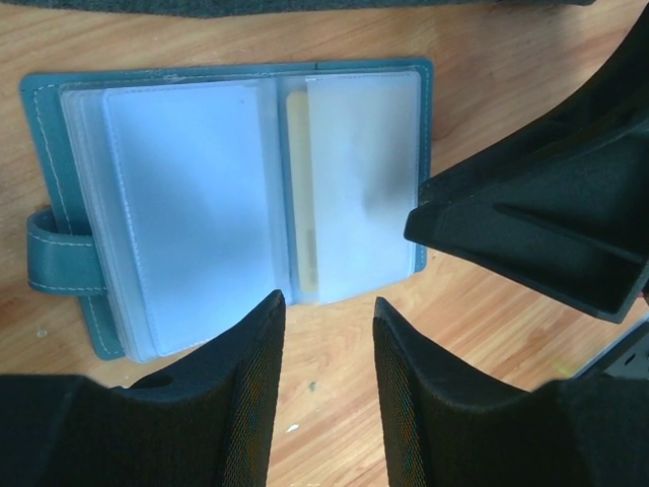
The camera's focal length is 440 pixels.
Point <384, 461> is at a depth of 278 mm.
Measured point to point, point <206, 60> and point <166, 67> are 14 mm apart.
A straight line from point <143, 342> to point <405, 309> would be 140 mm long.
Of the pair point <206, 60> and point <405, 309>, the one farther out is point <405, 309>.
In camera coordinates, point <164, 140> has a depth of 142 mm.
